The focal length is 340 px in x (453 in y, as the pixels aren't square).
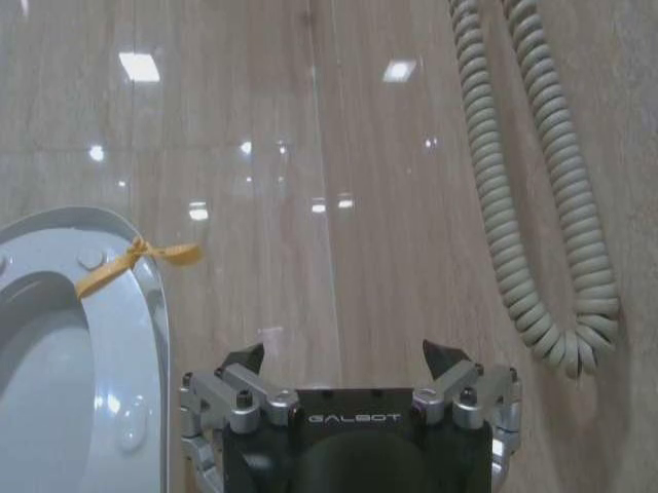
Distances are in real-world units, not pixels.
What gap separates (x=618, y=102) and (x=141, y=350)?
491mm

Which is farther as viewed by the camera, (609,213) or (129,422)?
(129,422)

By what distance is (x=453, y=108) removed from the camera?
271mm

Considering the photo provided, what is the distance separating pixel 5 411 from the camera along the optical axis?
450 mm

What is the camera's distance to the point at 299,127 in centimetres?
91.5

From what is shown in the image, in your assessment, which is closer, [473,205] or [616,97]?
[616,97]

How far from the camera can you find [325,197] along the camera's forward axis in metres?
0.877

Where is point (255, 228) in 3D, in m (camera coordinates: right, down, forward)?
(-0.193, -0.045, 0.837)

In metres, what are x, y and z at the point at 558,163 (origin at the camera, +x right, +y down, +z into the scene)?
(0.118, -0.035, 0.172)

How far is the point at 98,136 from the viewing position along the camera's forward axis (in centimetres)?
81.8

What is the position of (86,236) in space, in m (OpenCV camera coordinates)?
(-0.374, -0.018, 0.501)

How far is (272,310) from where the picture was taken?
79.8cm

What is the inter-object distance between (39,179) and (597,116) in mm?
1024

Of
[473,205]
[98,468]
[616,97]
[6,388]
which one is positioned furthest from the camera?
[6,388]

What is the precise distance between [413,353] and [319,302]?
466 mm

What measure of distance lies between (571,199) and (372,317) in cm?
35.7

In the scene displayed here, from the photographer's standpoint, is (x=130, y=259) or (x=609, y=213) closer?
(x=609, y=213)

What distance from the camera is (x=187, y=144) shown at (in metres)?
0.854

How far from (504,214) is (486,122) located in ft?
0.133

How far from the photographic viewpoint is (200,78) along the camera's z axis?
897 mm

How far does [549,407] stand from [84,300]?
53.8 cm

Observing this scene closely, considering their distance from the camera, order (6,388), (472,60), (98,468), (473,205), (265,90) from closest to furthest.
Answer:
(472,60), (473,205), (98,468), (6,388), (265,90)

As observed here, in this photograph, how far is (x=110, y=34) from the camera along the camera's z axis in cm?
87.6
